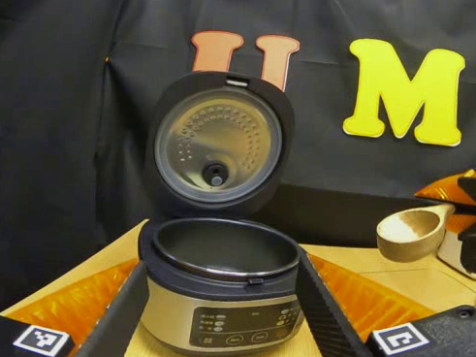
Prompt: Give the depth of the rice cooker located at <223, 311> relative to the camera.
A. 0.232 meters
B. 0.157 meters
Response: A.

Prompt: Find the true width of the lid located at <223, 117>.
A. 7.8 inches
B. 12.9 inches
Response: A.

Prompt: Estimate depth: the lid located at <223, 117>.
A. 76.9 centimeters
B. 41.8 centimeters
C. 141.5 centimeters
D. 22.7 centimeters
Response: B.

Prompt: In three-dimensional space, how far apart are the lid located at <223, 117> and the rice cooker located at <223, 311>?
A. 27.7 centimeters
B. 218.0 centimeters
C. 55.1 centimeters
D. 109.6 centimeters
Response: A.

